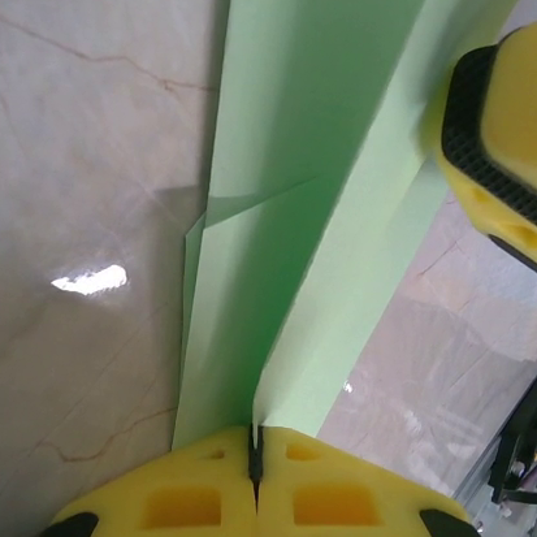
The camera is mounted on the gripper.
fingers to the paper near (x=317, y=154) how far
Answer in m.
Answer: Around 0.055 m, I'd say.
